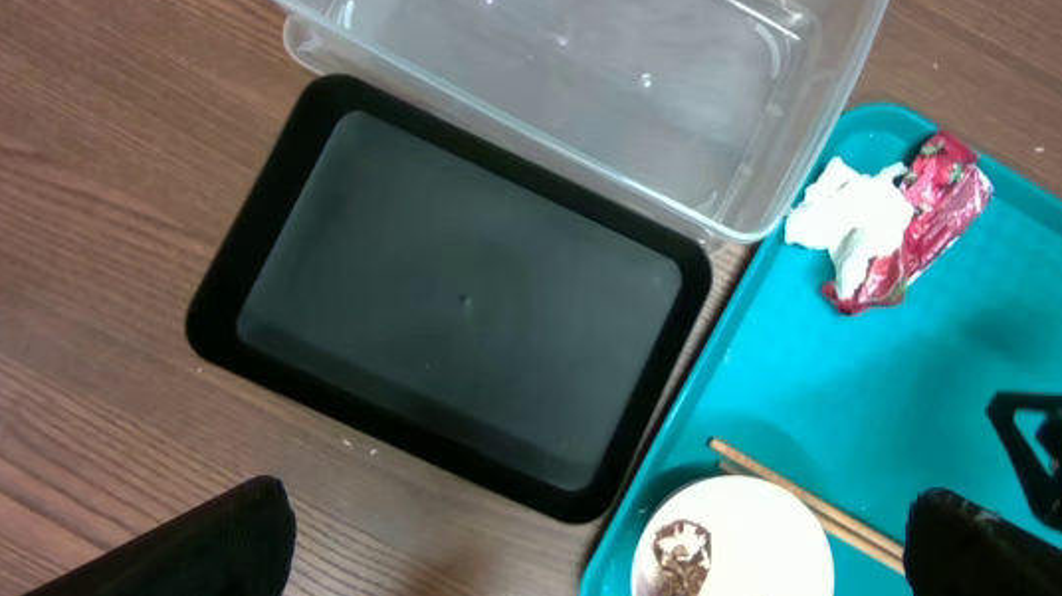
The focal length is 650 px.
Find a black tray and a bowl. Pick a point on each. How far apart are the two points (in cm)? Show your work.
Black tray: at (448, 298), depth ≈ 41.3 cm
Bowl: at (769, 543), depth ≈ 39.9 cm
Gap across the image ≈ 25.4 cm
Depth gap = 41.3 − 39.9 = 1.4 cm
Straight-line distance = √(gap across the image² + depth gap²) = √(25.4² + 1.4²) = 25.4 cm
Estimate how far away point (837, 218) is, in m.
0.413
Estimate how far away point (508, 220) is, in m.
0.419
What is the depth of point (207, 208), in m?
0.405
